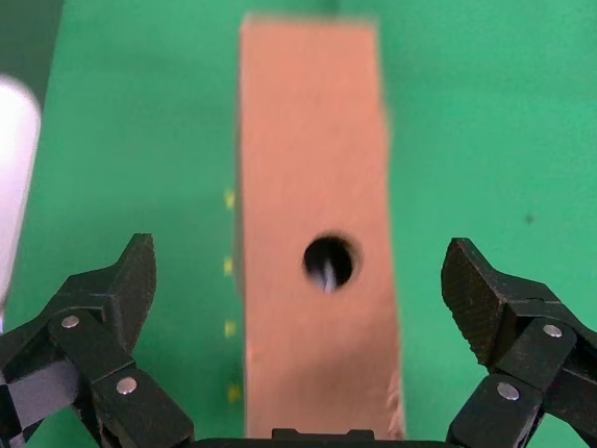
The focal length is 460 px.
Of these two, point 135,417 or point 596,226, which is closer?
point 135,417

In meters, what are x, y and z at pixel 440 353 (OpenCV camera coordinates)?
(0.116, 0.107, 0.380)

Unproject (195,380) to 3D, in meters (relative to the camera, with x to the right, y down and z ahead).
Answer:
(-0.082, 0.124, 0.355)

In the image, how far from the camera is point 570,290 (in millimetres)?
392

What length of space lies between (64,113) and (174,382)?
254 mm

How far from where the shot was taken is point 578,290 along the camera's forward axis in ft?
1.288

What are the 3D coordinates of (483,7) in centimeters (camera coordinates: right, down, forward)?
(17.5, -20.5, 43.8)

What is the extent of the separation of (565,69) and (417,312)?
0.263m

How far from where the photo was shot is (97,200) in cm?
37.8

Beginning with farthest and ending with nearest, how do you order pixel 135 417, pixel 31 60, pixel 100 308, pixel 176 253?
1. pixel 31 60
2. pixel 176 253
3. pixel 100 308
4. pixel 135 417

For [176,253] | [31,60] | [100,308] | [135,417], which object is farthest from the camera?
[31,60]

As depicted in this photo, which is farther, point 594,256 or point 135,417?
point 594,256

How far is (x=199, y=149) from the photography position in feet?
1.276

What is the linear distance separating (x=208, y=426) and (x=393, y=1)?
411mm

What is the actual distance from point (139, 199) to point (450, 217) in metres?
0.268

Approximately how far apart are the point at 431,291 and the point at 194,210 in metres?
0.211

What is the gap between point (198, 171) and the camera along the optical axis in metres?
0.385

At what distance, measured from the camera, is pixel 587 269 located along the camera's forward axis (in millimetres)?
396

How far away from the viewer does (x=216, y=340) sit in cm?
36.1

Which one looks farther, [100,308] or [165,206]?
[165,206]

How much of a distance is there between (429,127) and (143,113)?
0.838 feet

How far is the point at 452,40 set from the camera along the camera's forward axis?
430mm

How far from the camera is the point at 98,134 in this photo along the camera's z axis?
0.390m
